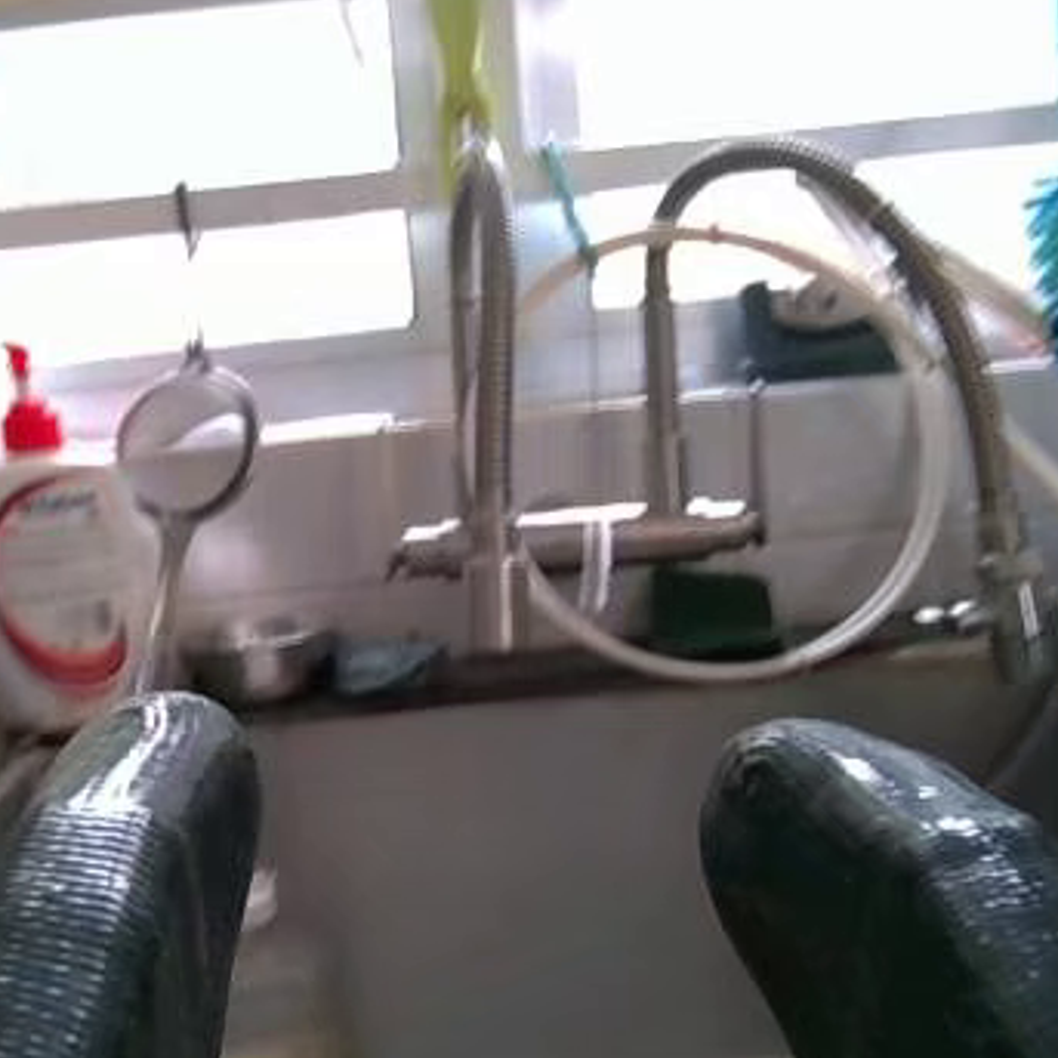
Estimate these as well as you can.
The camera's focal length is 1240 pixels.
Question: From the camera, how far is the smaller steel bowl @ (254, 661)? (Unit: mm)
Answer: The depth is 615 millimeters.

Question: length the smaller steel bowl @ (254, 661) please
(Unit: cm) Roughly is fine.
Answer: Maybe 7 centimeters.

